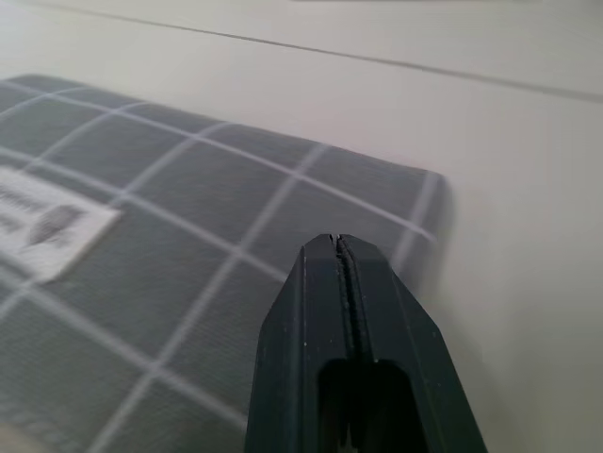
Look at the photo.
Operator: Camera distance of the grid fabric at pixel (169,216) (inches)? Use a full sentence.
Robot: The depth at the grid fabric at pixel (169,216) is 4.4 inches.
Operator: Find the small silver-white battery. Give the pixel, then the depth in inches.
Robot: I can't find the small silver-white battery in this picture.
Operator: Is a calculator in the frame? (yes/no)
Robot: no
